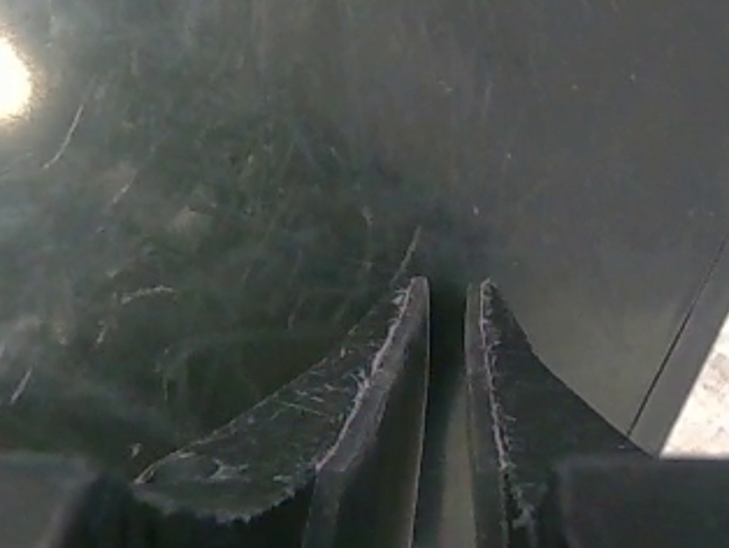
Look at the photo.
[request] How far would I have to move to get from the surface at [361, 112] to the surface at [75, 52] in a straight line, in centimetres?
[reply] Around 4.5 cm.
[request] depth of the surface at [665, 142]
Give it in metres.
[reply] Around 0.163 m.
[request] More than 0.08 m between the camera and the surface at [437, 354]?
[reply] Yep.
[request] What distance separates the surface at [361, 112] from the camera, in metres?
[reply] Around 0.151 m.
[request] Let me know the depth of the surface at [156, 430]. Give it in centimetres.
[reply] Around 14.8 cm.
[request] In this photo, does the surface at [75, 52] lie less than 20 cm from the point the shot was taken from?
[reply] Yep.
